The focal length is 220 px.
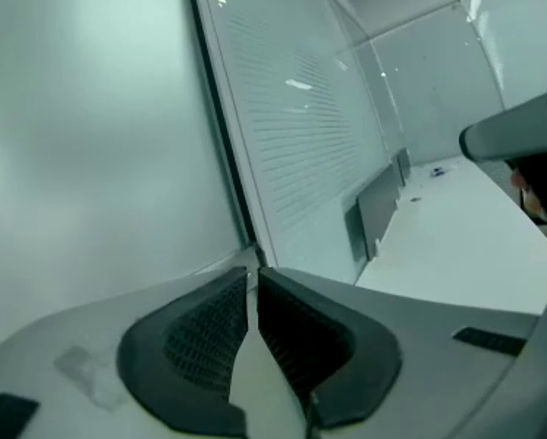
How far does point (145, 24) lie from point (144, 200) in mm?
303

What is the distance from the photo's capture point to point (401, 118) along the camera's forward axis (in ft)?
7.206

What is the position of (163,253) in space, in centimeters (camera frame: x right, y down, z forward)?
(-15.2, 5.3, 29.7)

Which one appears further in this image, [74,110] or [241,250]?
[241,250]

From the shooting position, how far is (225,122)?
362 mm

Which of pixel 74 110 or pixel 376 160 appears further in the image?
pixel 376 160

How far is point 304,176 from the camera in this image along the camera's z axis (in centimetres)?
57.4

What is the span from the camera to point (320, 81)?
2.358ft

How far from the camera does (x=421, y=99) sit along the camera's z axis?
1.986 metres

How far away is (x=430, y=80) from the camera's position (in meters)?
1.847

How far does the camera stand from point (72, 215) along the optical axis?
204 millimetres

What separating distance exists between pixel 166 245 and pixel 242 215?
151 mm

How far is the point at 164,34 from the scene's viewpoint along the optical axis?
270 millimetres

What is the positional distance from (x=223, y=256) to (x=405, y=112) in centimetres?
267.8

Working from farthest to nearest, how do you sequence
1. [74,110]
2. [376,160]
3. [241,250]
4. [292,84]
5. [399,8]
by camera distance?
[399,8] > [376,160] > [292,84] > [241,250] > [74,110]

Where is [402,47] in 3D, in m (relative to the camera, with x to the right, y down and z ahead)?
(1.539, -1.820, 1.843)

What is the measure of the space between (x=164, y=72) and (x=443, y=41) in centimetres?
288.8

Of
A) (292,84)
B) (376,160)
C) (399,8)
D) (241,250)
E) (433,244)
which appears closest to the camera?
(241,250)

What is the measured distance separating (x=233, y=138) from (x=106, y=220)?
0.244 m

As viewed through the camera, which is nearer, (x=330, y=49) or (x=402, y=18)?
(x=330, y=49)

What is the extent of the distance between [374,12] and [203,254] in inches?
122.11

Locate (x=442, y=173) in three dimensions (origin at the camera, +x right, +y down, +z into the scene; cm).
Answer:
(138.4, -29.5, 158.3)

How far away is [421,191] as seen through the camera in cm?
137.9
